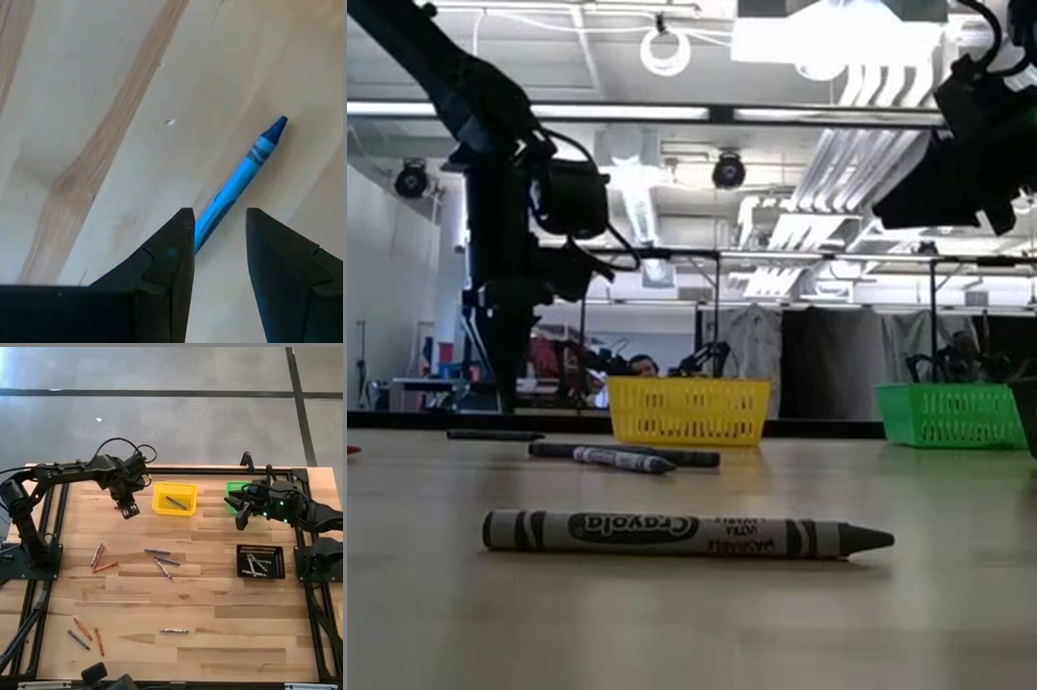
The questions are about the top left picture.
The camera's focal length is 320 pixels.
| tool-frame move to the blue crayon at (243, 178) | 1.2 cm to the right, then 0.2 cm up, then 3.9 cm forward. |
